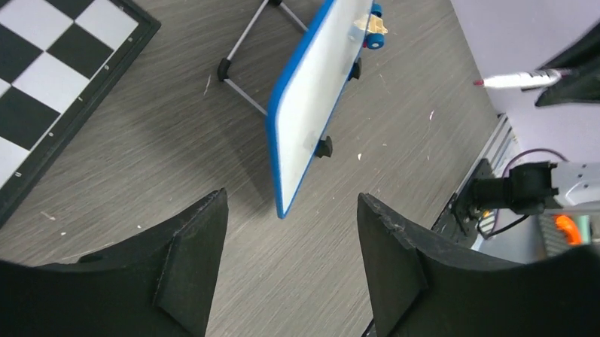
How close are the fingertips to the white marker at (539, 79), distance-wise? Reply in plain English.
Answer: Approximately 19.8 cm.
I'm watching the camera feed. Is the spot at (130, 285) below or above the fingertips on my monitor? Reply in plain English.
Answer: The spot at (130, 285) appears below the fingertips in the picture.
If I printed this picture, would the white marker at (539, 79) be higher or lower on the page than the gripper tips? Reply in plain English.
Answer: In the picture, the white marker at (539, 79) appears higher than the gripper tips.
